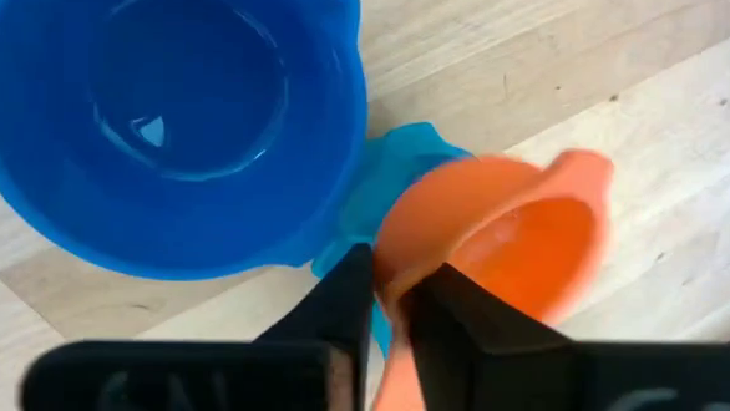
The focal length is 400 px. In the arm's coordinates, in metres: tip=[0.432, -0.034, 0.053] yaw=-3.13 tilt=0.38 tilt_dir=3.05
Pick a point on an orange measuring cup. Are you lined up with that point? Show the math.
Orange measuring cup: pixel (446, 224)
Where the gripper would land: (365, 237)
Gap right in the image ≈ 0.004 m
Gap up in the image ≈ 0.019 m
Image right, in the arm's axes = (cos(yaw), sin(yaw)) = (cos(-3.13), sin(-3.13)) = (-1.000, -0.012)
Image up, in the arm's axes = (-sin(yaw), cos(yaw)) = (0.012, -1.000)
Move = gap right × image right + gap up × image up = 0.004 × (-1.000, -0.012) + 0.019 × (0.012, -1.000) = (-0.004, -0.019) m
New position = tip + move = (0.432, -0.034) + (-0.004, -0.019) = (0.428, -0.053) m
Distance to move = √((-0.004)² + (-0.019)²) = 0.019 m
Lined up (within 0.02 m)? 0.019 < 0.02, so yes
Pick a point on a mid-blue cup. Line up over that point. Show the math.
Mid-blue cup: pixel (156, 80)
Where the gripper would land: (365, 237)
Gap right in the image ≈ -0.052 m
Gap up in the image ≈ 0.043 m
Image right, in the arm's axes = (cos(yaw), sin(yaw)) = (cos(-3.13), sin(-3.13)) = (-1.000, -0.012)
Image up, in the arm's axes = (-sin(yaw), cos(yaw)) = (0.012, -1.000)
Move = gap right × image right + gap up × image up = -0.052 × (-1.000, -0.012) + 0.043 × (0.012, -1.000) = (0.053, -0.042) m
New position = tip + move = (0.432, -0.034) + (0.053, -0.042) = (0.485, -0.076) m
Distance to move = √(0.053² + (-0.042)²) = 0.068 m
Lined up to begin with (within 0.02 m)? 0.068 ≥ 0.02, so no
